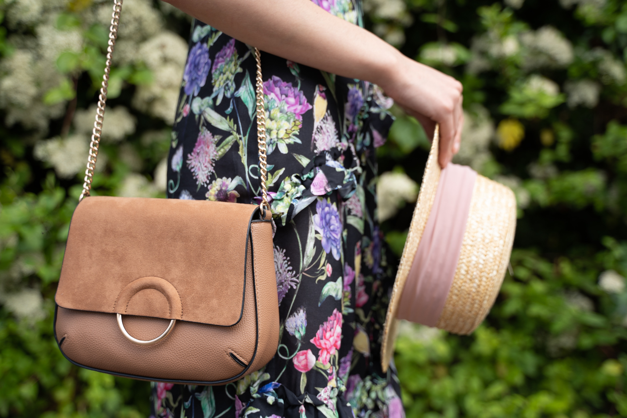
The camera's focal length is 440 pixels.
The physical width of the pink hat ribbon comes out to 5.2 cm.
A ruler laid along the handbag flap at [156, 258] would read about 17.5 cm.
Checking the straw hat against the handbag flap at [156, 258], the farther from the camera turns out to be the straw hat.
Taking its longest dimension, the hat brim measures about 30.6 cm.
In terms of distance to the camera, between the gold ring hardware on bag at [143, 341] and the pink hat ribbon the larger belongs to the pink hat ribbon.
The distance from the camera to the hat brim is 53.3 cm.
